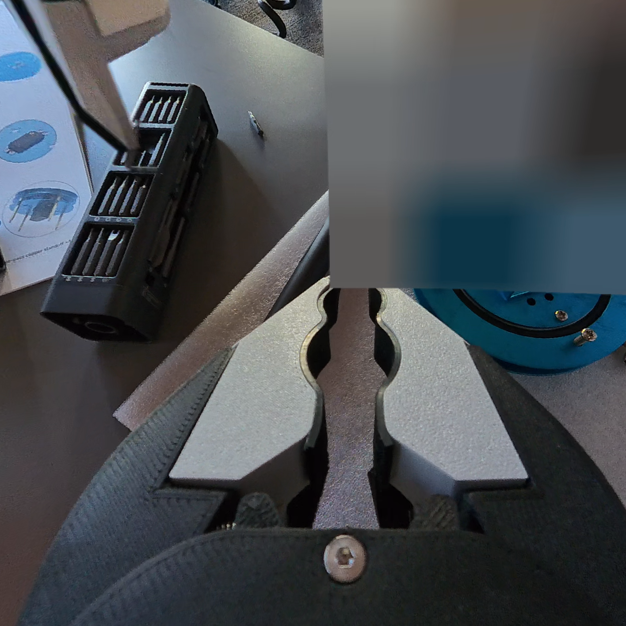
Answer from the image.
The point at (230, 464) has a depth from the camera of 6.9cm.
Comparing the point at (480, 361) with the point at (238, 558), the object at greater depth is the point at (480, 361).
The offset in depth of the point at (171, 351) relative to the point at (395, 427) is 13.6cm.
The point at (299, 338) appears at a camera distance of 10.0cm.
In the real scene, the point at (238, 558) and the point at (171, 351) are separated by 16.9cm, point to point.
The direct distance between the point at (395, 427) and the point at (299, 338) works out to 3.8cm.
